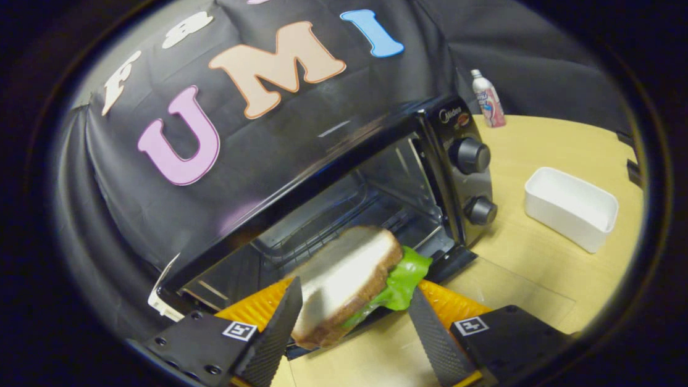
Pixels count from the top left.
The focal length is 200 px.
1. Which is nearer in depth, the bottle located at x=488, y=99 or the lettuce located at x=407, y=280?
lettuce
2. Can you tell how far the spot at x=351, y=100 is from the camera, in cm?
58.4
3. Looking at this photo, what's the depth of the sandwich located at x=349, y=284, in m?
0.134
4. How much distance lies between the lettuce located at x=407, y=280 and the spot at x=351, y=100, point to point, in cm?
61.4
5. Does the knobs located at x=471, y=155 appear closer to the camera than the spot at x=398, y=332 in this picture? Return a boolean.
True
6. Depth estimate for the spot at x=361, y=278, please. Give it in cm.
13.4
